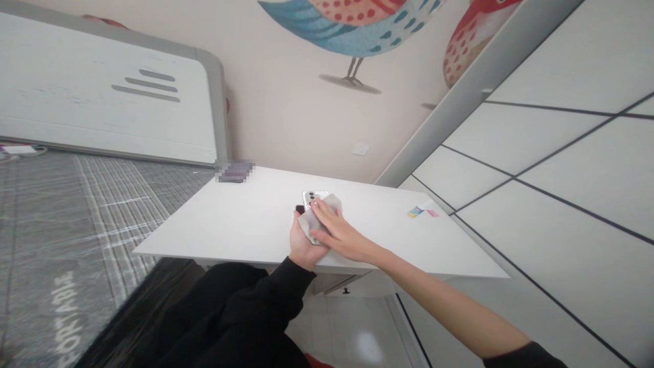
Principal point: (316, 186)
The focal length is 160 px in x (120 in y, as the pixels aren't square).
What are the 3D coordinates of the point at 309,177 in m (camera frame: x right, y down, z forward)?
(-0.027, -0.045, 0.595)

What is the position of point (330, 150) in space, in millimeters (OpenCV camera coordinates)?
(83, -297, 1015)

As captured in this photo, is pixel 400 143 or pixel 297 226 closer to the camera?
pixel 297 226

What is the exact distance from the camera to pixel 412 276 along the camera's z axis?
256 mm

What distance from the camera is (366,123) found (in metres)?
0.93

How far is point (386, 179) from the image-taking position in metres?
1.08

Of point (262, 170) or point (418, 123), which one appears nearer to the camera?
point (262, 170)

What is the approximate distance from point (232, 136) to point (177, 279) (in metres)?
0.84

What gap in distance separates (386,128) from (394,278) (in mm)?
977

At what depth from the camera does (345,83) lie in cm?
75.2

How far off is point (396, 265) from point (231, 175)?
0.55 metres

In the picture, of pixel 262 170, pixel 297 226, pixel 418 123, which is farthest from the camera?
pixel 418 123

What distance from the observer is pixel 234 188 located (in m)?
0.50

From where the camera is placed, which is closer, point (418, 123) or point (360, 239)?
point (360, 239)

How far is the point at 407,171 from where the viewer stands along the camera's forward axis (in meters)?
0.97

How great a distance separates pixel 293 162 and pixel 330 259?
81.5cm

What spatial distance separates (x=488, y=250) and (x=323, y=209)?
1.964 feet

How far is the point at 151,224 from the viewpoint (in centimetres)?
52.1

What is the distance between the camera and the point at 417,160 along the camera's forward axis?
911 mm

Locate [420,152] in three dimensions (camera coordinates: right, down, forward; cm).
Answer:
(56.9, -25.0, 89.0)

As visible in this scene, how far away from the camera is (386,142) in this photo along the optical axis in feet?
3.29

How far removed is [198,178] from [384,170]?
1077 millimetres

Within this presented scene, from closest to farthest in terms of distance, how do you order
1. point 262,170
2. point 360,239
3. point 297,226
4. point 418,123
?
point 360,239 < point 297,226 < point 262,170 < point 418,123
